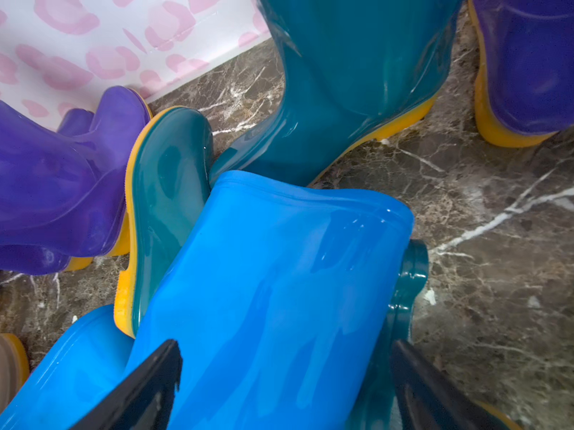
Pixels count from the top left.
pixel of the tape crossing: no tape crossing in view
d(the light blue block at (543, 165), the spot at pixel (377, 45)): not in view
